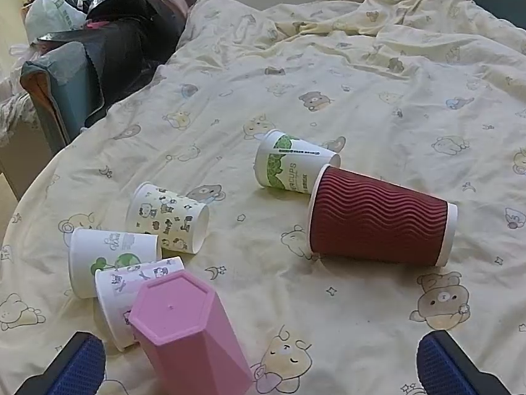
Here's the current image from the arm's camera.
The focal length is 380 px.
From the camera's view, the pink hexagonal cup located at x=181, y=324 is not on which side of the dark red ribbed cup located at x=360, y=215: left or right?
right
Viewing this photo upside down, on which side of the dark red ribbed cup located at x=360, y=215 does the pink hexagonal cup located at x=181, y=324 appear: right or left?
right
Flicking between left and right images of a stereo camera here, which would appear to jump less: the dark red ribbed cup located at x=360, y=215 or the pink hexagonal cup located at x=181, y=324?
the dark red ribbed cup
